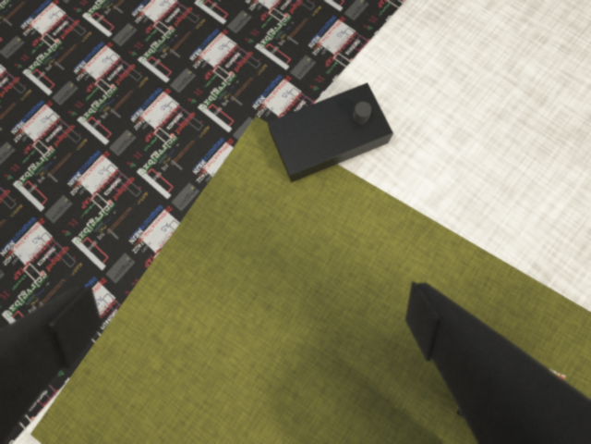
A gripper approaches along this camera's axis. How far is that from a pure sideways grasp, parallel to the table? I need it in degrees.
Roughly 79°
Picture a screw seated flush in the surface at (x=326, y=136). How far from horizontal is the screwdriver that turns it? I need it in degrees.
Roughly 90°
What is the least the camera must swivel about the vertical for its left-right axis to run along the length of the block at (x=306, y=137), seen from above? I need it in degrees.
Roughly 22°
